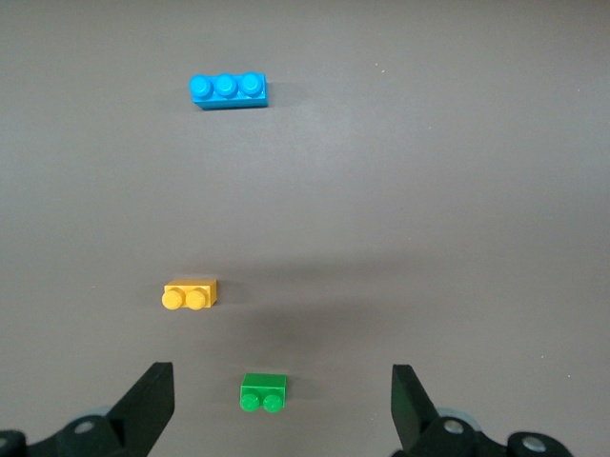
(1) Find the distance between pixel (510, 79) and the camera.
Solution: ~50.8cm
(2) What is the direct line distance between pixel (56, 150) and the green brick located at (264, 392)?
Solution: ~44.8cm
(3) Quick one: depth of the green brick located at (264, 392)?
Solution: ~51.5cm
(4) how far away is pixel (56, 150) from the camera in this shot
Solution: ~51.5cm
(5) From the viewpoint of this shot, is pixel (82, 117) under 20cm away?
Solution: no
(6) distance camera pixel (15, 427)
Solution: ~56.3cm
